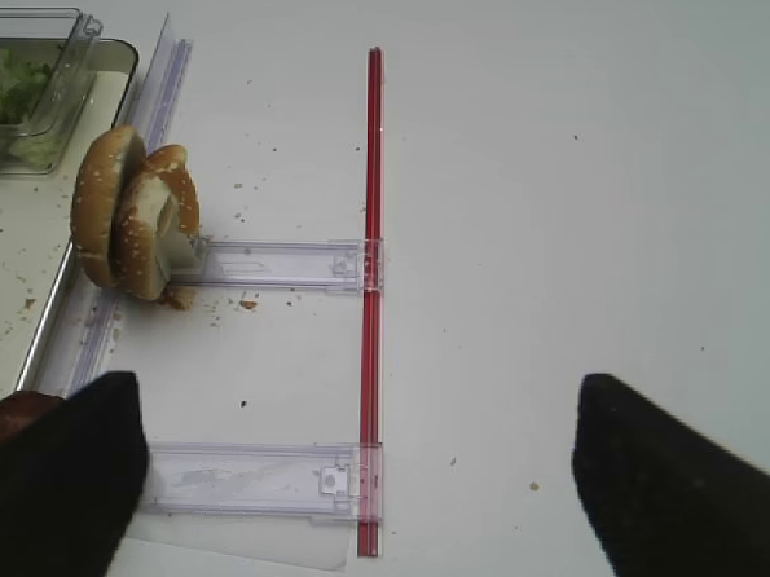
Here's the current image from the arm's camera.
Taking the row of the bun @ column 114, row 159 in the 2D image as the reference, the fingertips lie below it.
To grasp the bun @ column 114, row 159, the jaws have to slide left.
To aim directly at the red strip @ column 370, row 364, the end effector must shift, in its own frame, down.
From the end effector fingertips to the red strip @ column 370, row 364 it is 25.2 centimeters.
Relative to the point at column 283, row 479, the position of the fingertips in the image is higher.
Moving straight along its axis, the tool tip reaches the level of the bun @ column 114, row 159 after 22.6 centimeters.
